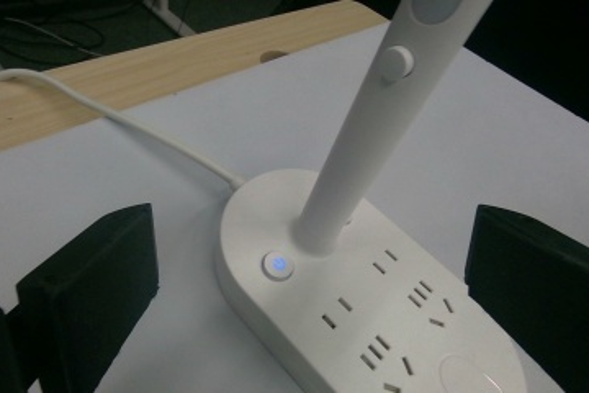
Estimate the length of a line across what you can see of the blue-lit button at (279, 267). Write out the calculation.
Real size ≈ 1.5 cm
Edge pixels: (264, 260), (291, 273)
Size in pixels = √((291 − 264)² + (273 − 260)²) = 30 px
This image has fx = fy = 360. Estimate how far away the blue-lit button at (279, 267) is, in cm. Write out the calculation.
Depth = focal length × real size ÷ size in pixels = 360 × 1.5 ÷ 30 = 18.0 cm
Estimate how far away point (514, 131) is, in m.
0.371
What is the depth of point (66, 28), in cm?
137.0
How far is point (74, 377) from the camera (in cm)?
6.2
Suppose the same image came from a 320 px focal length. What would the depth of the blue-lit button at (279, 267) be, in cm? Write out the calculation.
Depth = focal length × real size ÷ size in pixels = 320 × 1.5 ÷ 30 = 16.0 cm
